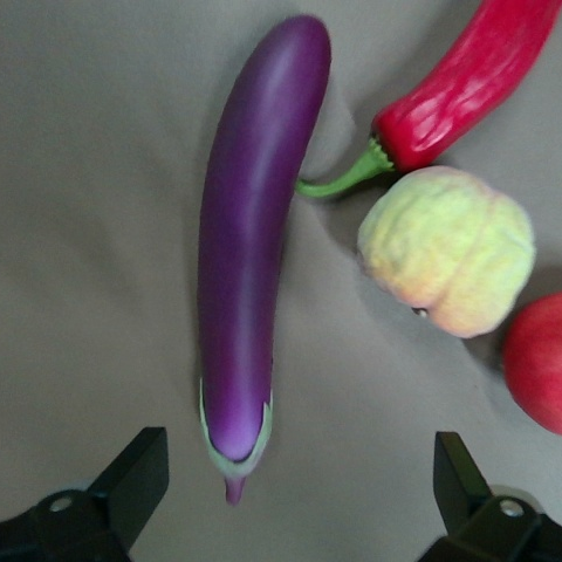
Counting only the direction the gripper points, the purple eggplant is ahead of the jaw tips by 0.03m.
Relative to the gripper, the red chili pepper is on the right.
The forward offset of the red chili pepper from the gripper's fingertips along the gripper's axis is 0.04m.
To aim the arm at the purple eggplant, jog it 0.01m left and 0.13m up.
